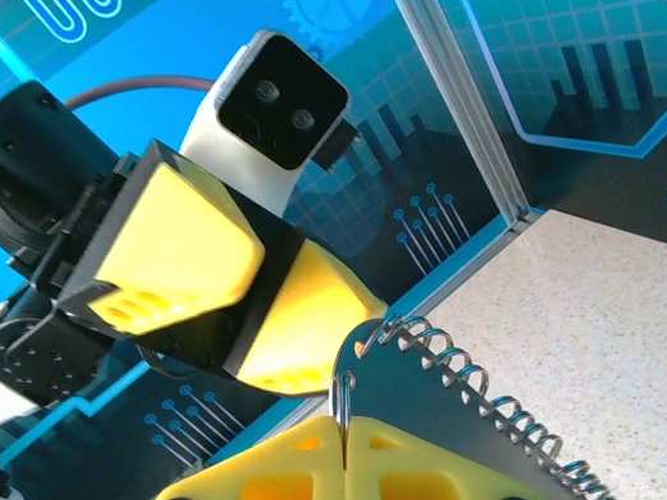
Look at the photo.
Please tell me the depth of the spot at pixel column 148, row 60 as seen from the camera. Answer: about 65.8 centimeters
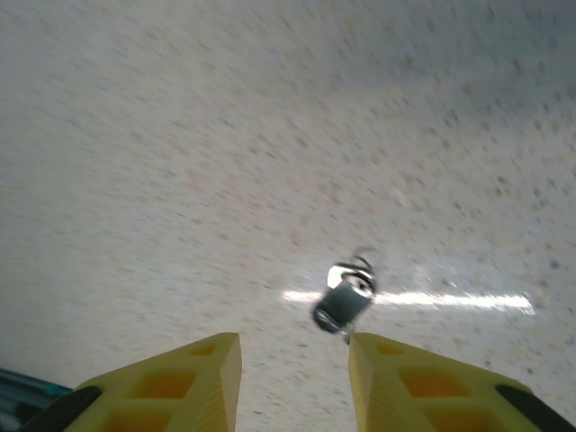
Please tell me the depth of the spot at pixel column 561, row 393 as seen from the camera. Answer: about 16.8 centimeters
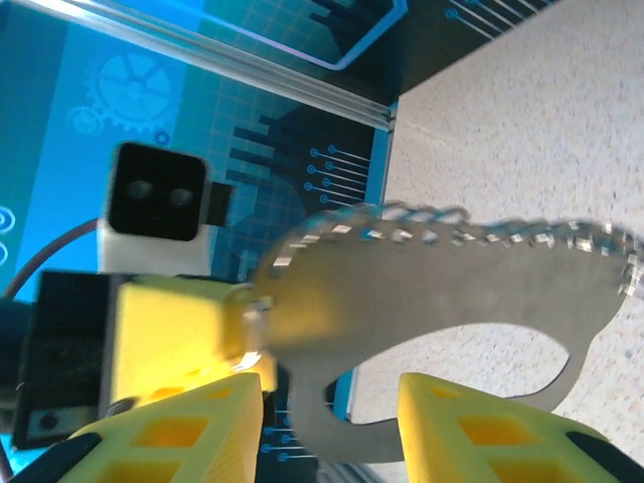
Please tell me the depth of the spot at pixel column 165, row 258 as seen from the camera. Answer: about 18.8 centimeters
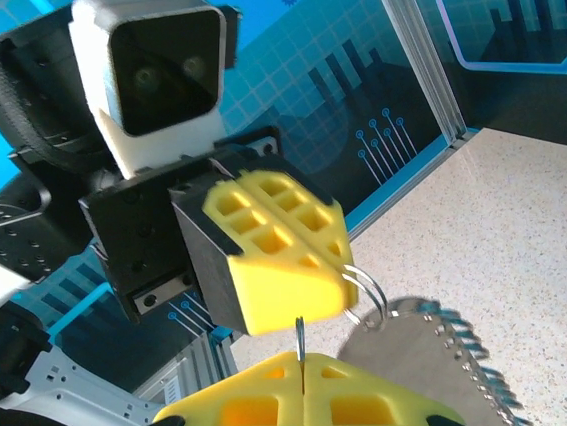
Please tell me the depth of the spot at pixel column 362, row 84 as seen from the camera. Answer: about 79.7 centimeters
